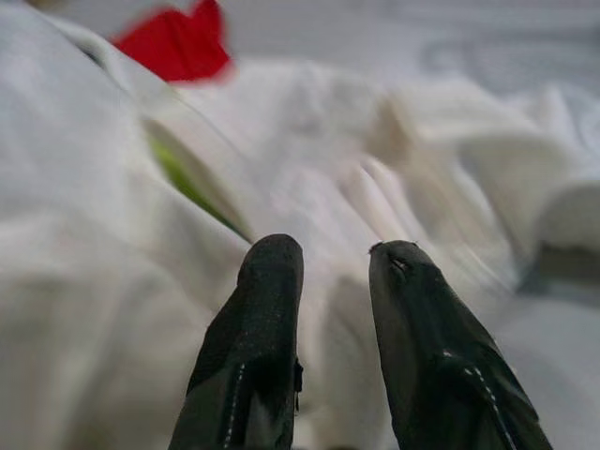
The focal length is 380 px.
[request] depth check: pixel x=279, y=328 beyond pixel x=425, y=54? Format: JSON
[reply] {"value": false}
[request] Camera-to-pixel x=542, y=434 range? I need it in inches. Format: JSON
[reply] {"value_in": 2.2}
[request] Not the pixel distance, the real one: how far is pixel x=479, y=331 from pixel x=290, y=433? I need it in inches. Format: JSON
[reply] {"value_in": 1.5}
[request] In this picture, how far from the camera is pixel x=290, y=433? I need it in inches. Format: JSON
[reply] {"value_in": 2.8}
